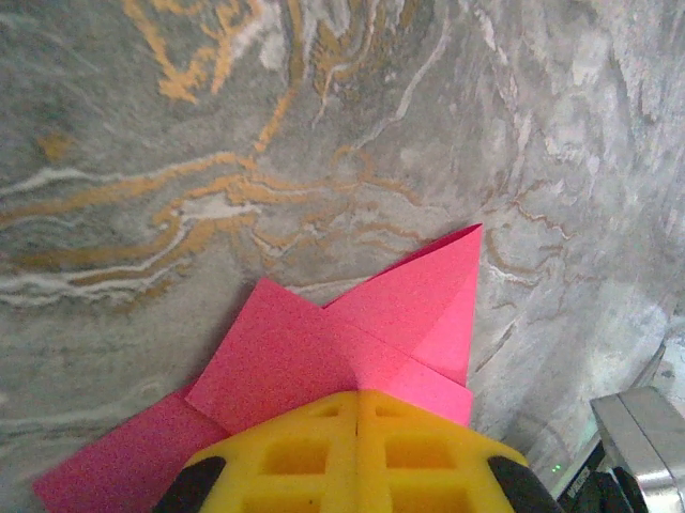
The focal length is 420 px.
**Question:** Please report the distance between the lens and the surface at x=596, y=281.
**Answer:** 20.5 cm.

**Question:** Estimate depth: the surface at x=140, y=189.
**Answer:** 4.9 cm.

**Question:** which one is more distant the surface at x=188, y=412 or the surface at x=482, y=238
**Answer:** The surface at x=482, y=238.

